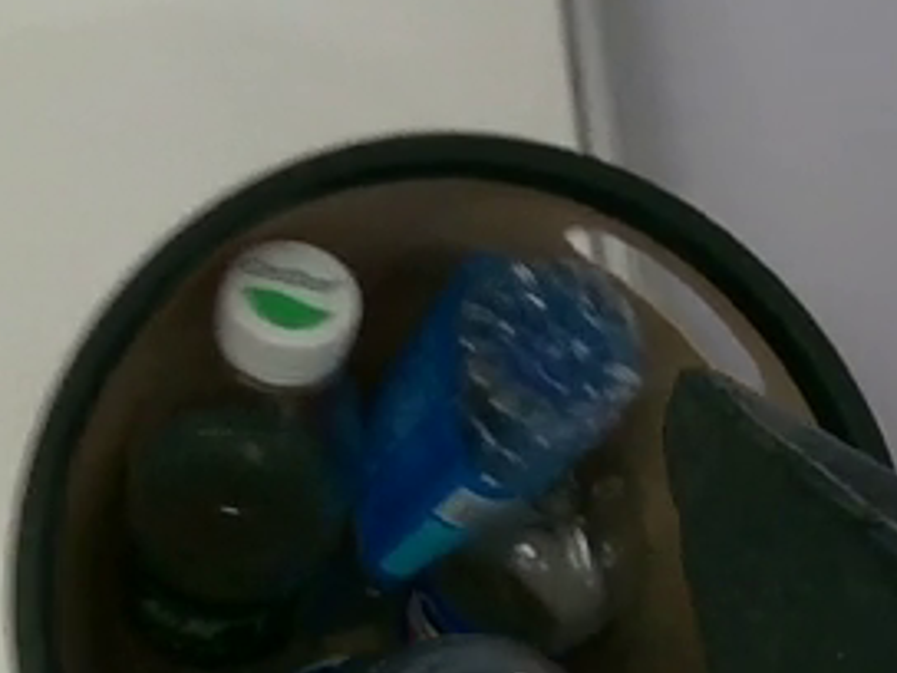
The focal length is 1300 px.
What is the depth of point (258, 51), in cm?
56.9
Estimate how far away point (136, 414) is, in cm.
29.3
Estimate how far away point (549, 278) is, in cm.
33.2
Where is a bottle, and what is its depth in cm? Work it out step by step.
Position in the image: (519, 371)
Endpoints: (369, 569), (595, 268)
Apparent span = √((595 - 369)² + (569 - 268)²) = 376 px
True span ≈ 10.2 cm
Depth = focal length · true span / apparent span = 1300 · 10.2 / 376 = 35.3 cm
